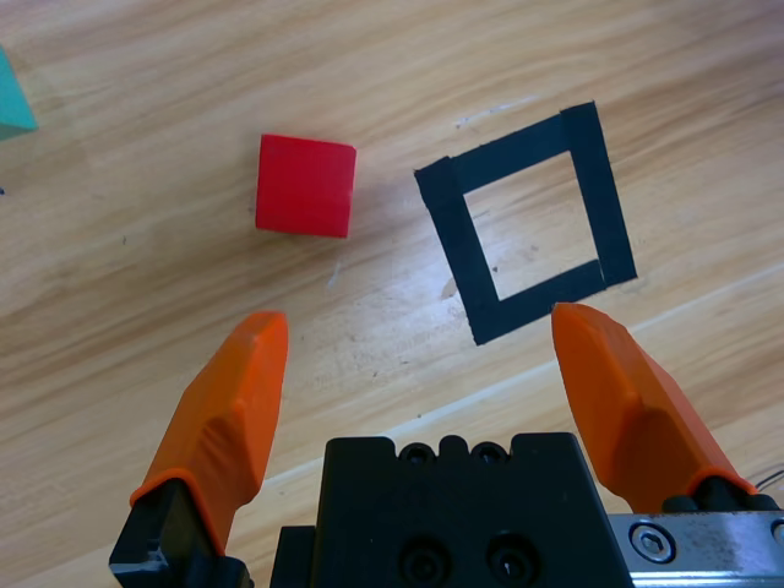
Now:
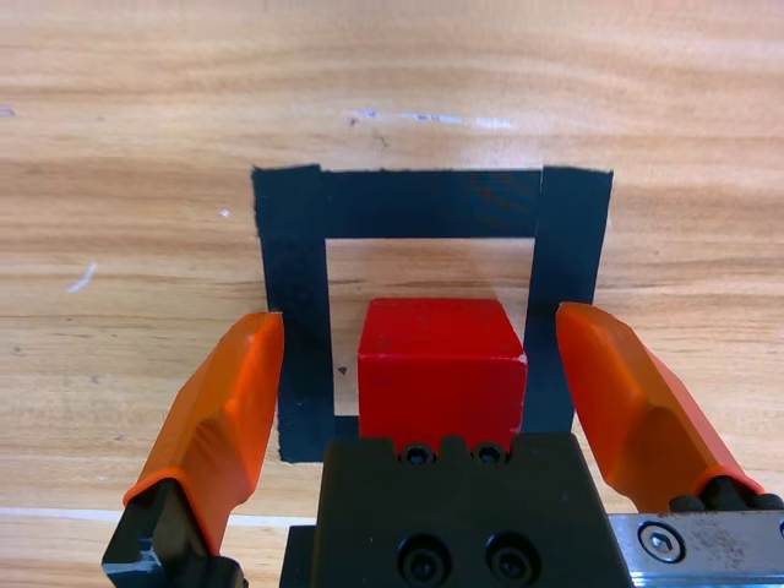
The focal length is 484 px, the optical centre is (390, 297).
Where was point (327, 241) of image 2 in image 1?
[464, 195]
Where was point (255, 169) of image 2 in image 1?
[415, 171]
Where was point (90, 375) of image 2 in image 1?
[349, 337]
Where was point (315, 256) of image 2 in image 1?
[460, 207]
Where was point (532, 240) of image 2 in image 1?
[568, 151]
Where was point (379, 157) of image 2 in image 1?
[476, 140]
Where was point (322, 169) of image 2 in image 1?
[450, 157]
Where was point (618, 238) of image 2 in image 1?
[610, 133]
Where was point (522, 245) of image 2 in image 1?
[564, 155]
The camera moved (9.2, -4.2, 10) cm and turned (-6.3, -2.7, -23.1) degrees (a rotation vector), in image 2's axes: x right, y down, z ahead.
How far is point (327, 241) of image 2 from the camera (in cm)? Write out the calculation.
In image 1: (464, 195)
Lens distortion: small
Corrected for the turn = (464, 195) rotated by (6.3, 2.7, 23.1) degrees = (535, 182)
Shift in x = 535 - 327 = 208 px
Pixels from centre = 535 - 390 = 145 px
Depth = (focal length * move right - pixels from centre * move ahead) / shift = (484 * 9.2 - 145 * 10) / 208 = (4452.8 - 1450) / 208 = 3002.8 / 208 = 14.4 cm
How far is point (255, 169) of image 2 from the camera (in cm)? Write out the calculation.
In image 1: (415, 171)
Lens distortion: small
Corrected for the turn = (415, 171) rotated by (6.3, 2.7, 23.1) degrees = (499, 138)
Shift in x = 499 - 255 = 244 px
Pixels from centre = 499 - 390 = 109 px
Depth = (focal length * move right - pixels from centre * move ahead) / shift = (484 * 9.2 - 109 * 10) / 244 = (4452.8 - 1090) / 244 = 3362.8 / 244 = 13.8 cm
